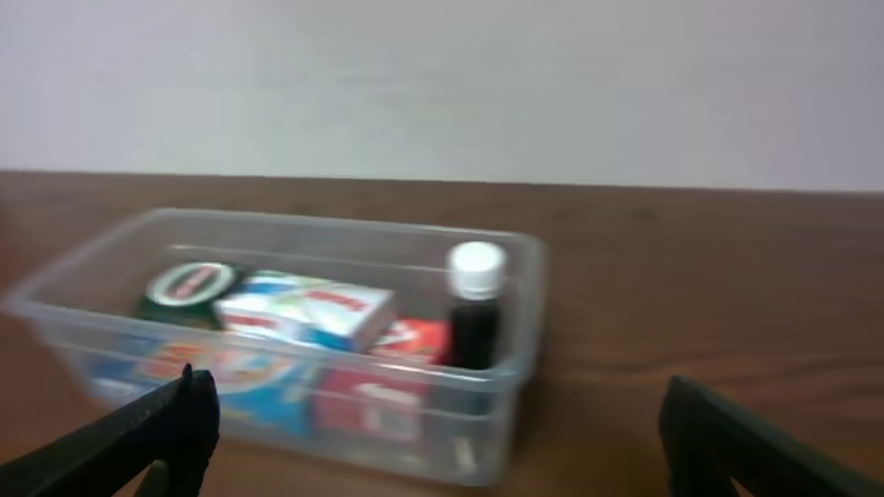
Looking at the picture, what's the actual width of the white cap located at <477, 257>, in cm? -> Around 2.8 centimeters
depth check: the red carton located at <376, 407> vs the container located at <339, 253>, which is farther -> The container
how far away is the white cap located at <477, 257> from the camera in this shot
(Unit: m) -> Around 0.244 meters
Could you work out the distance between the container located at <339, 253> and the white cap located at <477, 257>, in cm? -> Around 13.1 centimeters
